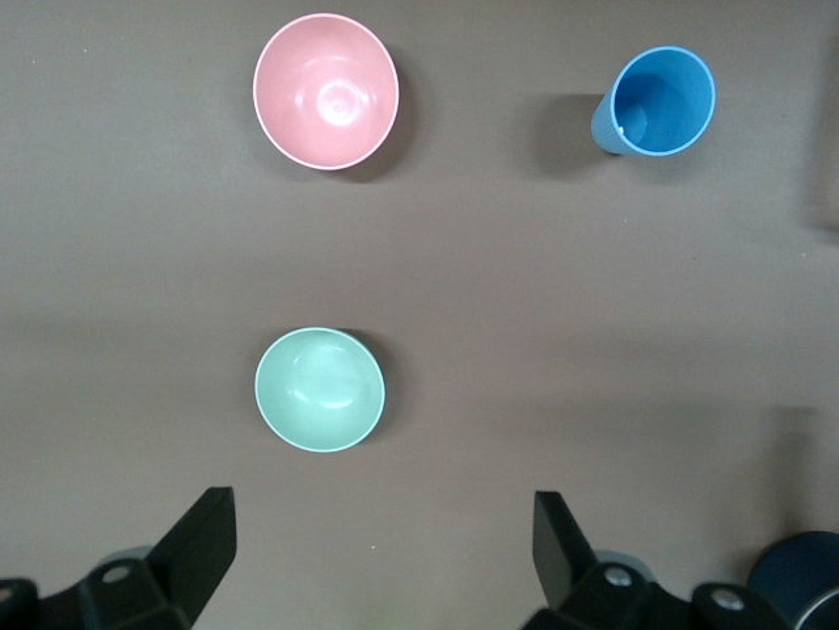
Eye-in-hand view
Q1. Suppose the picture is rotated 270 degrees counterclockwise. Is the blue cup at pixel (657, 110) then in the top or bottom half?
A1. bottom

Q2. Suppose the picture is rotated 270 degrees counterclockwise. Is the blue cup then in the bottom or top half?
A2. bottom

